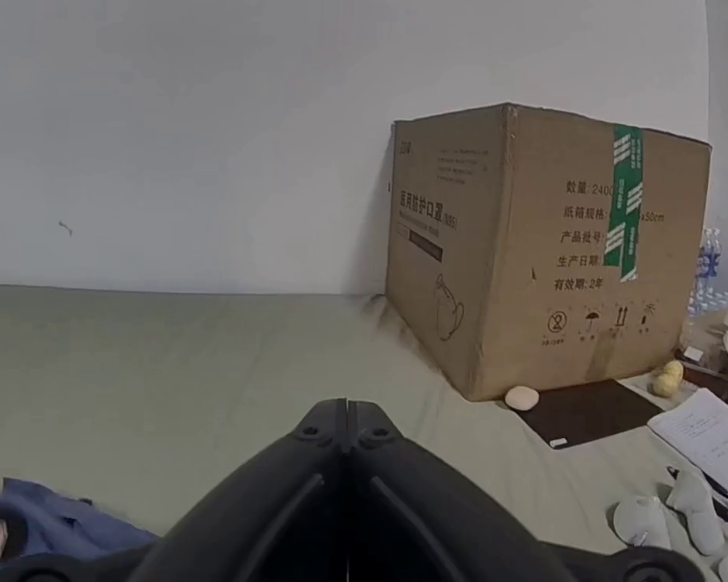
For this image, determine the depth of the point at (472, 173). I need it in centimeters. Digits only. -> 73.3
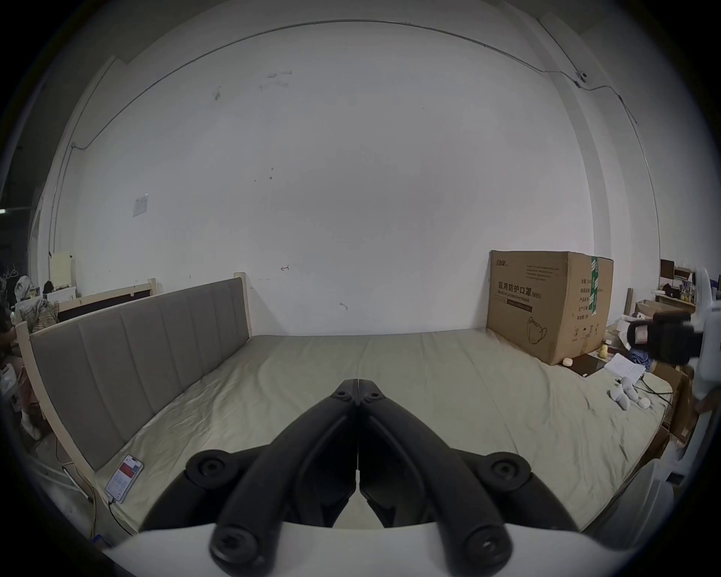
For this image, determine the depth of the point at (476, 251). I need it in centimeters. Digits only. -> 119.2
